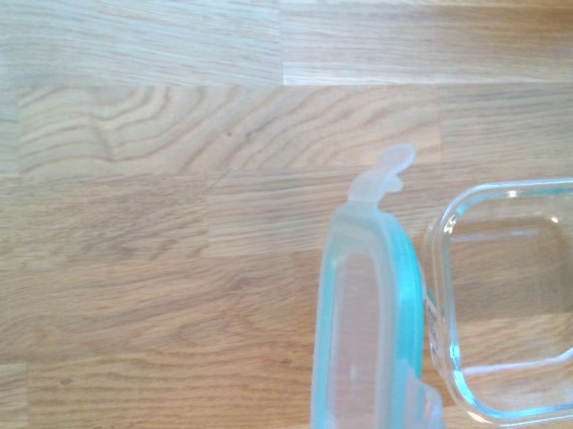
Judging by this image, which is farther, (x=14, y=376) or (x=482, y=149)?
(x=482, y=149)

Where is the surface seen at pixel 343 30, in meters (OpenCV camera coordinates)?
(0.031, -0.117, 0.336)

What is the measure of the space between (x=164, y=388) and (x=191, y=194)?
0.11 m

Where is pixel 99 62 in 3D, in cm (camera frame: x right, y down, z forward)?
(-11.1, -8.9, 30.8)

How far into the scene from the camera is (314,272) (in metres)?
0.32

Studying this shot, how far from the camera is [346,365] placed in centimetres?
31.4

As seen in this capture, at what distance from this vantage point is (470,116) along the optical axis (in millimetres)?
347

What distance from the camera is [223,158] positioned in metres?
0.32

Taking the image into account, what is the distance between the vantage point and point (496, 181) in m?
0.35

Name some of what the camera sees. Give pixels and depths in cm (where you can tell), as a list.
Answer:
- food container [501, 303]: 34.2 cm
- lid [367, 344]

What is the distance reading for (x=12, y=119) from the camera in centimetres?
29.8

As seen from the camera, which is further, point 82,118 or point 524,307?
point 524,307

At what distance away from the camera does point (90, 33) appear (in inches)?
12.14

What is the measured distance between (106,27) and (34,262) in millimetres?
139

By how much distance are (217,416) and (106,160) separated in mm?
158

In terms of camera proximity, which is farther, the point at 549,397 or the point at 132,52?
the point at 549,397

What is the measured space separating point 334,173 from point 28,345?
7.76 inches

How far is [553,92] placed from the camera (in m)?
0.36
